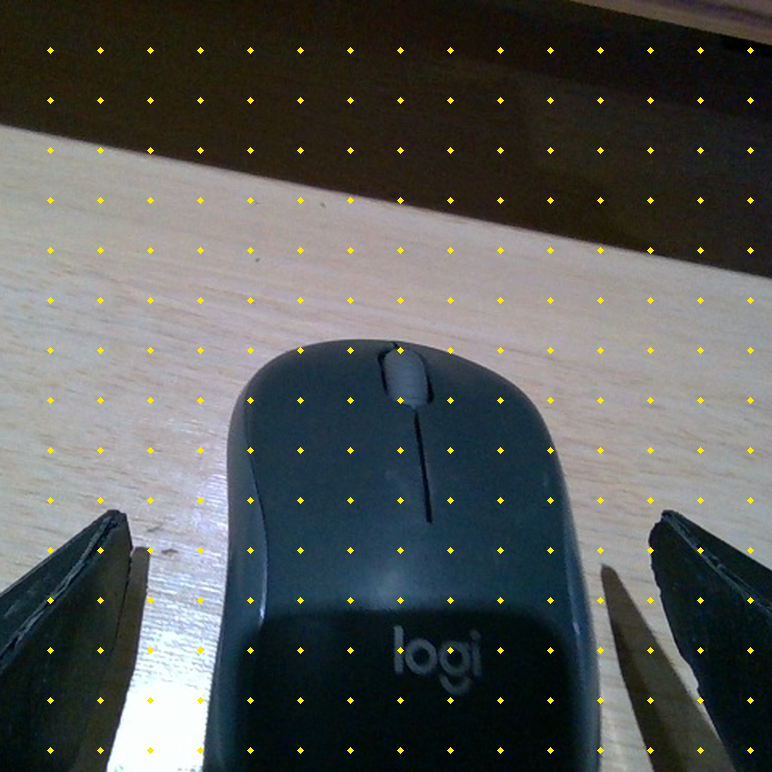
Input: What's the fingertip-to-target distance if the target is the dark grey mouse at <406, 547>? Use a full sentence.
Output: From the end effector fingertips to the dark grey mouse at <406, 547> it is 13 millimetres.
